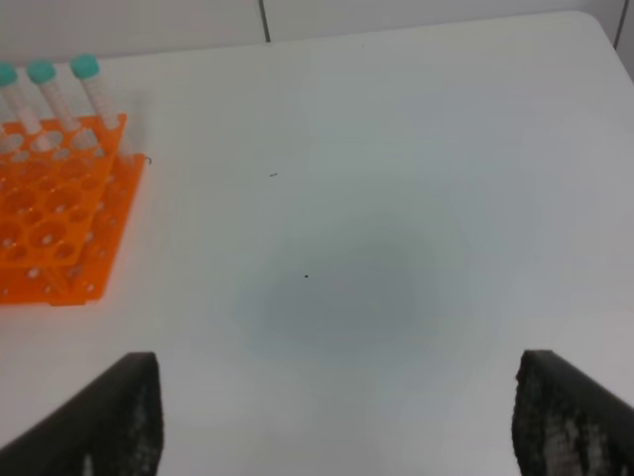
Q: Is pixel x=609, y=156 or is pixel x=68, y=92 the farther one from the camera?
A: pixel x=68, y=92
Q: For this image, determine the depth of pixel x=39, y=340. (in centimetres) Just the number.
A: 44.8
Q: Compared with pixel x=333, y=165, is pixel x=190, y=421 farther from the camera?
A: No
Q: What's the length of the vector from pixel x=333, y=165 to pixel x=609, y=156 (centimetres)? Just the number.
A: 23.8
